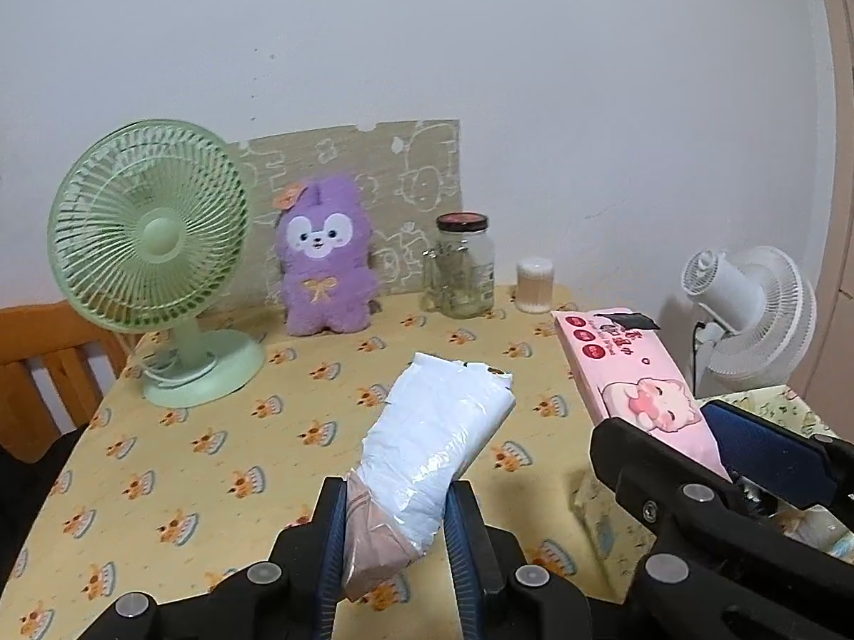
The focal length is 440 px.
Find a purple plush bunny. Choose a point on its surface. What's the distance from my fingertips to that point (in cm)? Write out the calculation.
Where the fingertips would meet: at (391, 492), depth ≈ 13.1 cm
Purple plush bunny: at (330, 282), depth ≈ 57.1 cm
Forward = object depth − fingertip depth = 57.1 − 13.1 = 44.0 cm
Right of the fingertips ≈ -8.2 cm
Down from the fingertips ≈ -16.0 cm
Straight-line distance = √(forward² + right² + down²) = √(44.0² + (-8.2)² + (-16.0)²) = 47.5 cm
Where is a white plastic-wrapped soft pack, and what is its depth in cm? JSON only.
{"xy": [445, 412], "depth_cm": 12.3}
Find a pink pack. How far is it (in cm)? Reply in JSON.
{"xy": [628, 376], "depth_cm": 13.4}
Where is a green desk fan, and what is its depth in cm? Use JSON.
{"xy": [147, 225], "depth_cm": 33.6}
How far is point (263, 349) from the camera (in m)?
0.577
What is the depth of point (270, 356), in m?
0.569
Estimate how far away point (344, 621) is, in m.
0.255
